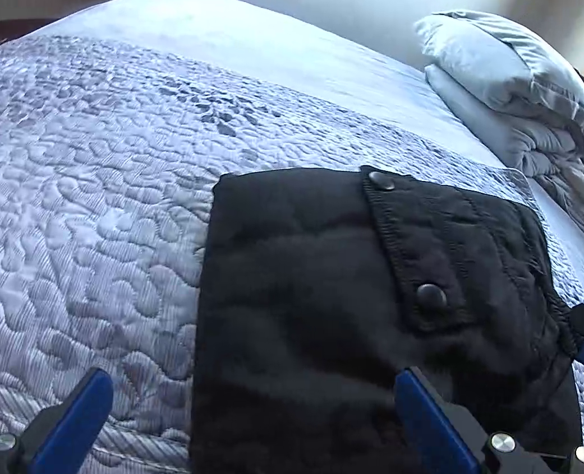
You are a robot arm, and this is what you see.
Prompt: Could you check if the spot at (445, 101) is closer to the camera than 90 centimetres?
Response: Nope

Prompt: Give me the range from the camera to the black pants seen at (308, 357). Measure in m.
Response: Depth: 0.148 metres.

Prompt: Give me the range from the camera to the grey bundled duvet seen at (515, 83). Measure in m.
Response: Approximately 0.804 metres.

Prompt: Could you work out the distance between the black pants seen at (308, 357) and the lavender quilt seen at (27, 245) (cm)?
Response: 19.5 centimetres or so.

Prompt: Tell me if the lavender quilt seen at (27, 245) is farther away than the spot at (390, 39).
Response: Nope

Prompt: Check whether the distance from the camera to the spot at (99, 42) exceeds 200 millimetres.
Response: Yep

